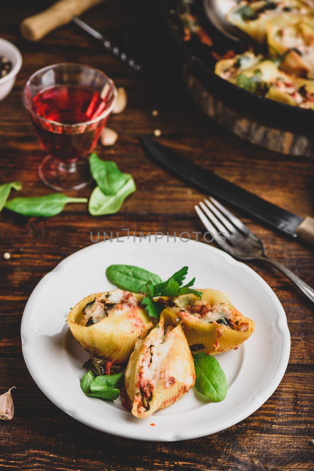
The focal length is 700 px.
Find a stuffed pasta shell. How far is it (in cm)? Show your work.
Pixel: (158, 370)
Opposite edges: (140, 417), (179, 324)
Size in pixels = √((179 − 140)² + (417 − 324)²) = 101 px
Real size ≈ 7.1 cm
Depth = focal length × real size ÷ size in pixels = 700 × 7.1 ÷ 101 = 49.2 cm
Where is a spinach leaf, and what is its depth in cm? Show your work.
Pixel: (42, 204)
Opposite edges: (6, 207), (87, 200)
Size in pixels = √((87 − 6)² + (207 − 200)²) = 81 px
Real size ≈ 7.5 cm
Depth = focal length × real size ÷ size in pixels = 700 × 7.5 ÷ 81 = 64.8 cm
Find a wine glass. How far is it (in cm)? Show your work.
Pixel: (68, 119)
Opposite edges: (63, 190), (72, 64)
Size in pixels = √((72 − 63)² + (190 − 64)²) = 126 px
Real size ≈ 12.2 cm
Depth = focal length × real size ÷ size in pixels = 700 × 12.2 ÷ 126 = 67.8 cm
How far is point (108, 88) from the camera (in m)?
0.685
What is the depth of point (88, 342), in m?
0.504
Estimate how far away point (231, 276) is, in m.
0.575
